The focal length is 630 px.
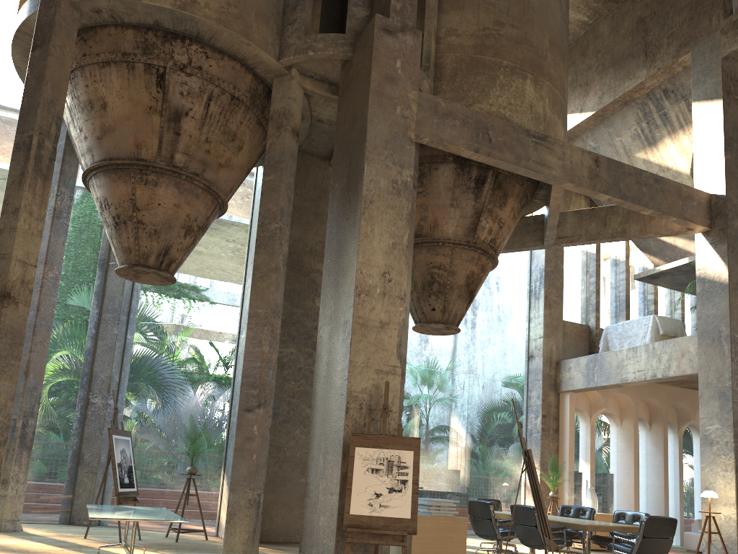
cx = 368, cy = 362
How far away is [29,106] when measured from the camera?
7.11 metres

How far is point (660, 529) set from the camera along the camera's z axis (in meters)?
8.05

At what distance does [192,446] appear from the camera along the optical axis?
9832mm

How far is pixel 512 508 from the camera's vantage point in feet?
29.7

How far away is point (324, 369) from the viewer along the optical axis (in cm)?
737

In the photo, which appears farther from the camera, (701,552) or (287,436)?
(701,552)

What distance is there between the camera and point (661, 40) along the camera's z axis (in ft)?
41.0

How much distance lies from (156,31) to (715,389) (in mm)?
9773

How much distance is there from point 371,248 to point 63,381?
39.0 metres

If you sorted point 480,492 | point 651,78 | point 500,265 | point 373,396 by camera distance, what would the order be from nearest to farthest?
1. point 373,396
2. point 651,78
3. point 480,492
4. point 500,265

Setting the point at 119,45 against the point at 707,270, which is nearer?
the point at 119,45

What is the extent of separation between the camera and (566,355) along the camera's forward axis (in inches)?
585

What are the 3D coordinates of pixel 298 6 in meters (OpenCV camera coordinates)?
(-0.93, -4.65, 8.27)

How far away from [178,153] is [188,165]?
0.20 m

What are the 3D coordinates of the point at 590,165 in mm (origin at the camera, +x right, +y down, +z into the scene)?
(3439, -3057, 9828)

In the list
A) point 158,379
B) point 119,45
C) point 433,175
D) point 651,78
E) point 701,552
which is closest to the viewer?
point 119,45

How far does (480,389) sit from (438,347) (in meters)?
5.53

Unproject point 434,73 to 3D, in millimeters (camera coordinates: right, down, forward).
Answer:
(979, -4282, 9399)

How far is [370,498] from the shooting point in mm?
6053

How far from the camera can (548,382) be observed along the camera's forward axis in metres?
14.4

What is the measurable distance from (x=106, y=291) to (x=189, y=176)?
3.73 meters

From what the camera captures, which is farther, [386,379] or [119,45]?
[119,45]

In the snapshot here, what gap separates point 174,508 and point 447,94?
110 feet
